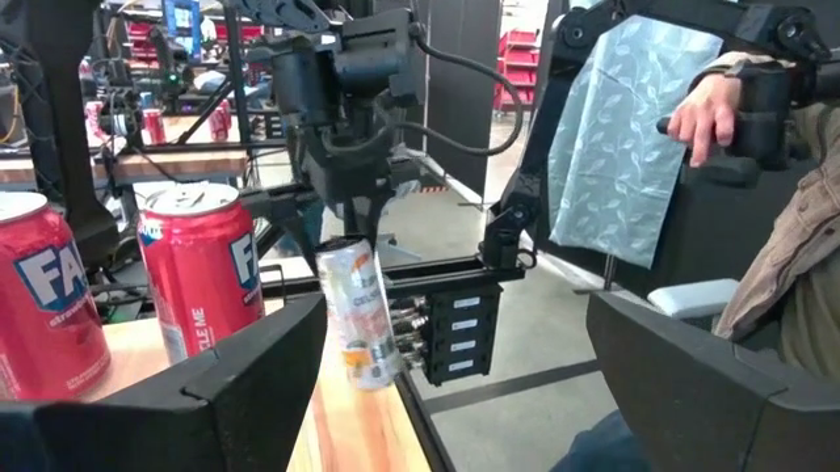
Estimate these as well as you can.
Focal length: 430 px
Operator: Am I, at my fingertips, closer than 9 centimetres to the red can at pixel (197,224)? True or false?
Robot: False.
